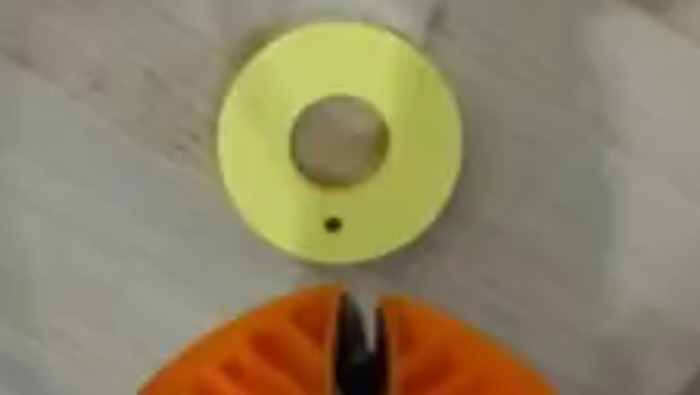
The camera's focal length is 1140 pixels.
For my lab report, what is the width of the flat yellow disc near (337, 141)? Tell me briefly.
8.7 centimetres
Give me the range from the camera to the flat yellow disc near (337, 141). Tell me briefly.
About 42.5 centimetres from the camera.
